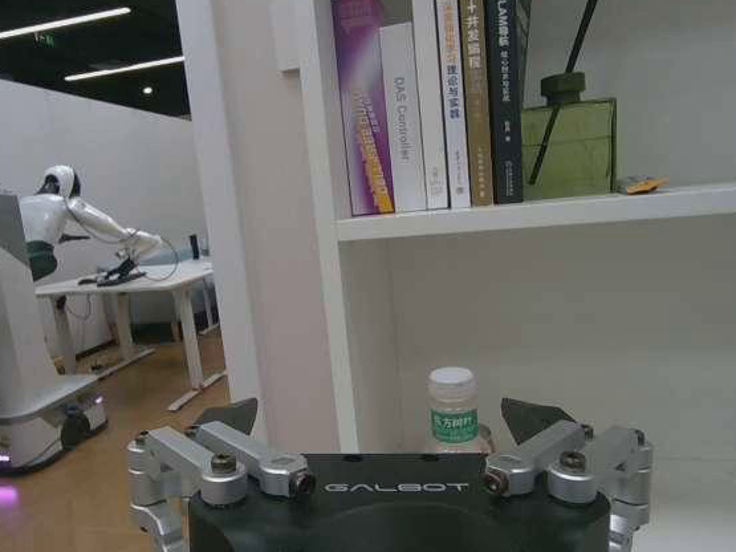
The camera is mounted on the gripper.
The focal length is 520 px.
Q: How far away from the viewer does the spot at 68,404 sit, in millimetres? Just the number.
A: 2491
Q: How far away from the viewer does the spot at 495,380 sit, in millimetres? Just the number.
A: 691
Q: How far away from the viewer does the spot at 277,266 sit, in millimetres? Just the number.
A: 739
